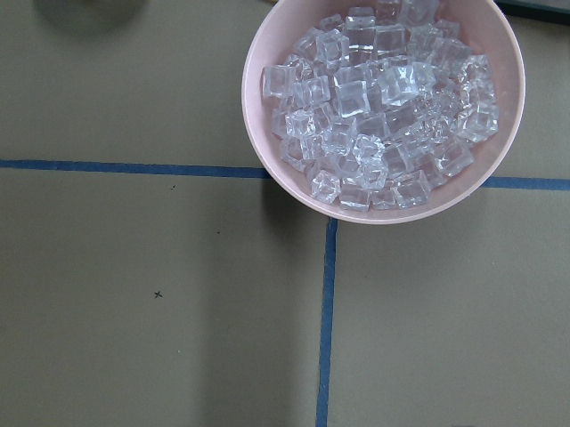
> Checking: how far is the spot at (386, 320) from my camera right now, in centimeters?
38.6 centimeters
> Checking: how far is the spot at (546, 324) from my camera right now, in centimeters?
37.1 centimeters
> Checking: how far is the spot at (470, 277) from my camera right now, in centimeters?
38.1 centimeters
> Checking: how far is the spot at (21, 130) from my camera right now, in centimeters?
43.6 centimeters
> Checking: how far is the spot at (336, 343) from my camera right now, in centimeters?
38.9 centimeters
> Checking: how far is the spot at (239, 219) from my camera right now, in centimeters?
40.7 centimeters
